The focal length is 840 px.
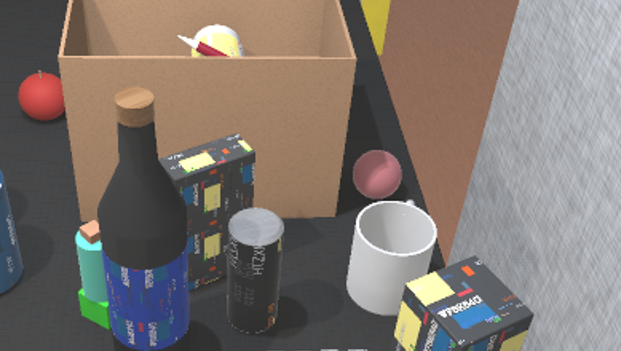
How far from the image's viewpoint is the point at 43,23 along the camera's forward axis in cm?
130.8

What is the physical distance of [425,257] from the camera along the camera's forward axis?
85.7cm

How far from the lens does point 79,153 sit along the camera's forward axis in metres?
0.908

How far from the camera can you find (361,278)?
0.880m

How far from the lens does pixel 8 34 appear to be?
127.5cm

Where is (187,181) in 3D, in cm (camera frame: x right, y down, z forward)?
(-11.8, 0.6, 80.3)

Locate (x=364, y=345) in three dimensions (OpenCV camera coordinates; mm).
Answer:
(56, 177, 861)

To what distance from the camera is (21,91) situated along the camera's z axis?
42.69 inches

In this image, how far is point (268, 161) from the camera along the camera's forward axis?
3.106 ft

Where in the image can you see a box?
[211,200]

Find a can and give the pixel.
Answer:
(254, 268)

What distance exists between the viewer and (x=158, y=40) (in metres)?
1.054
